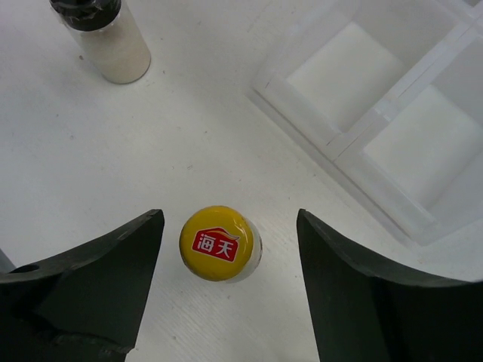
To center on the white divided tray @ (376, 79), the arm must translate right.
Along the gripper's pointing direction, the white divided tray @ (376, 79) lies ahead of the fingertips by 24.1 cm.
The TCP must translate sideways to align with the yellow cap, by 0.4 cm left.
